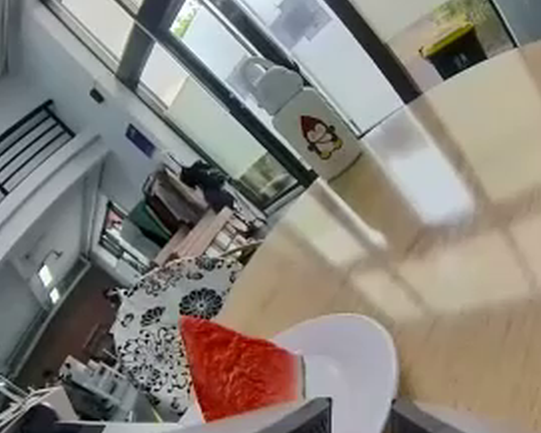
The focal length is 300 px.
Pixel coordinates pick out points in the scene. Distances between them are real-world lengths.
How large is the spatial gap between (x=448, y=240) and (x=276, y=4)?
2.894m

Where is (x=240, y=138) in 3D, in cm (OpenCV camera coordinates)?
(-36.4, -91.0, 364.9)

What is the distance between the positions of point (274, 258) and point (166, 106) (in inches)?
154.12

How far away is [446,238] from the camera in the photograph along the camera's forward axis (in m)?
0.151

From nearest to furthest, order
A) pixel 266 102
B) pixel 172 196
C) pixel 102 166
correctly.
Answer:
pixel 266 102
pixel 172 196
pixel 102 166

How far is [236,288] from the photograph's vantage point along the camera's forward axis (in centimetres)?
43.1

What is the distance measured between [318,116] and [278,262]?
20.1cm

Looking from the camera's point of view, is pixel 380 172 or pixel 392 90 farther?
pixel 392 90

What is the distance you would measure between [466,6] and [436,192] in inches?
95.81

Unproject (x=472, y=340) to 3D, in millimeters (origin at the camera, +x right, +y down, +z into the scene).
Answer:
(77, 48, 93)

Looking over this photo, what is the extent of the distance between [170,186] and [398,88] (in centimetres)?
264.1

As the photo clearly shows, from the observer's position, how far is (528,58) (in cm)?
23.4

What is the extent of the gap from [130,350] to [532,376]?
666mm

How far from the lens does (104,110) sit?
3.790m

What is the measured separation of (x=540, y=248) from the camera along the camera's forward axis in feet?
0.307

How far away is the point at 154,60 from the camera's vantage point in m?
3.387

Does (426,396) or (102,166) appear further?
(102,166)

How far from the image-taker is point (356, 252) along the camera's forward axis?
0.225 metres

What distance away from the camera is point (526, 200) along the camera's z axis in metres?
0.118

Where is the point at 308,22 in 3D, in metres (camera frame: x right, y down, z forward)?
(0.237, -1.635, 2.383)

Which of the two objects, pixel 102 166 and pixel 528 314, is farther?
pixel 102 166

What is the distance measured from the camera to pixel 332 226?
12.16 inches

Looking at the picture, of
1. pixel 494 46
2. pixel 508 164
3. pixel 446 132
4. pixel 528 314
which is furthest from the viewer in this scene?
pixel 494 46
